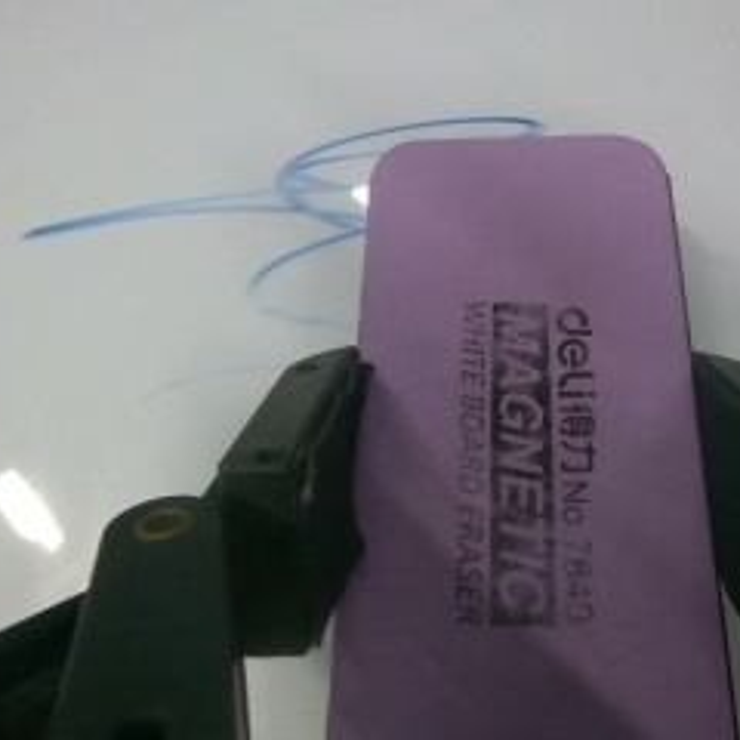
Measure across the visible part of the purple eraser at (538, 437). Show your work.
Real size ~ 4.3 cm
Edge pixels: (362, 437), (698, 437)
Size in pixels = 698 - 362 = 336 px
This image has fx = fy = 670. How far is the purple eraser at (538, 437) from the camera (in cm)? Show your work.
Distance from the camera = focal length * real size / size in pixels = 670 * 4.3 / 336 = 8.6 cm
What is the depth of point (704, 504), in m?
0.082
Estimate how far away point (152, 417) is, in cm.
13.0
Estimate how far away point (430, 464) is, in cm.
8.5
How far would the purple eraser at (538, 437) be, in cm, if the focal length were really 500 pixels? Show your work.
Distance from the camera = focal length * real size / size in pixels = 500 * 4.3 / 336 = 6.4 cm
